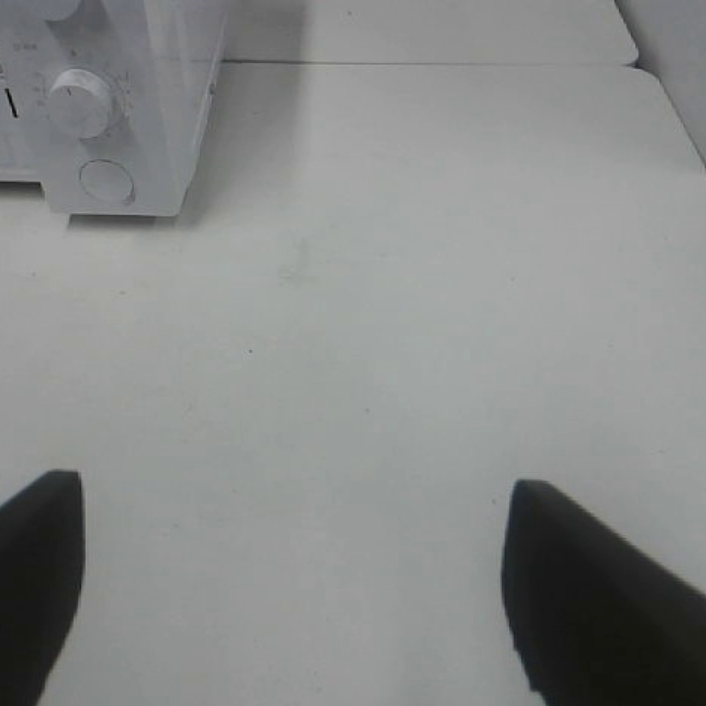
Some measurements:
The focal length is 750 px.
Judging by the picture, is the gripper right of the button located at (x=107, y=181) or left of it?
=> right
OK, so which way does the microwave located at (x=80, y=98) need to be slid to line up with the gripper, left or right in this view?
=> right
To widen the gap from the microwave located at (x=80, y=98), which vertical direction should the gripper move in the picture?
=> down
